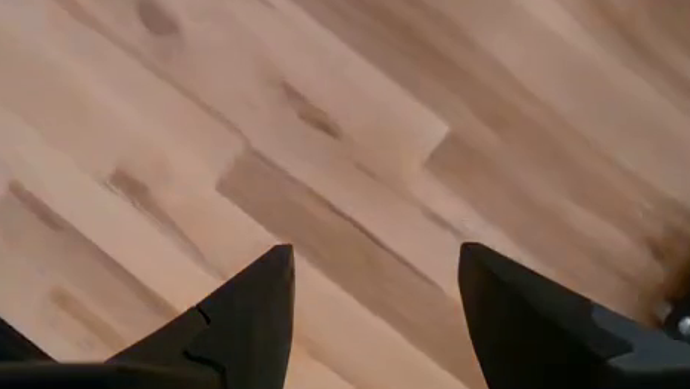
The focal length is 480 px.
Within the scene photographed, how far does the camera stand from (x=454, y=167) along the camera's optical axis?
321 mm

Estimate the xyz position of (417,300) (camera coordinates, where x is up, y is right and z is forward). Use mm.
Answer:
(-73, 50, 336)

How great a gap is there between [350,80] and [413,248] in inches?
4.76

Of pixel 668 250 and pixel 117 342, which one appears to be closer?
pixel 668 250

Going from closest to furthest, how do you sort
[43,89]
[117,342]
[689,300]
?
[689,300], [43,89], [117,342]

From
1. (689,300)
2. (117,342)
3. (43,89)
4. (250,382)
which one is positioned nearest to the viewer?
(250,382)

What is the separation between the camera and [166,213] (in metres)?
0.337

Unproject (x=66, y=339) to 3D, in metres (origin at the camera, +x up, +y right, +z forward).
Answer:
(-0.108, -0.209, 0.357)

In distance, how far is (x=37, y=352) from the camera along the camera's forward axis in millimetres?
360

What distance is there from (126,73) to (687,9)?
368 millimetres

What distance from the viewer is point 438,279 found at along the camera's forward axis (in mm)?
333

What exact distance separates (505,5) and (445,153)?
4.00 inches

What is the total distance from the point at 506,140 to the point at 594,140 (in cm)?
5.7

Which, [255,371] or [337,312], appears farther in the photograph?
[337,312]

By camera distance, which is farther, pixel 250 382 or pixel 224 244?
pixel 224 244

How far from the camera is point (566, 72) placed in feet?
1.010

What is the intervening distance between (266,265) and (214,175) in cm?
25.3

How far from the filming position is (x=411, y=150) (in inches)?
12.63

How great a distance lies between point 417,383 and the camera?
34.5cm

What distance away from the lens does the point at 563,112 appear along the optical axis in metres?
0.312

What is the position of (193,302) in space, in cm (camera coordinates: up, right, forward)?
(-7.8, -10.9, 34.6)

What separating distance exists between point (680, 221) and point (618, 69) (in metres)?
0.110

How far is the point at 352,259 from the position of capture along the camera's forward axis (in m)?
0.334
